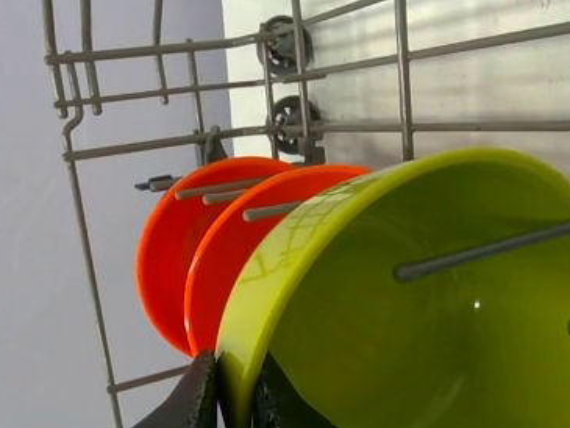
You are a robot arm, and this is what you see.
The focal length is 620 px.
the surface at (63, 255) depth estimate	0.555 metres.
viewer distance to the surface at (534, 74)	0.238 metres.
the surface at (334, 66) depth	0.354 metres.
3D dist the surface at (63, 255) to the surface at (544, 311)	0.473 metres.
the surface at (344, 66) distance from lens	0.346 metres.
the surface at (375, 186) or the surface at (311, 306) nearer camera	The surface at (375, 186).
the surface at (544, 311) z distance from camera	0.170 metres.
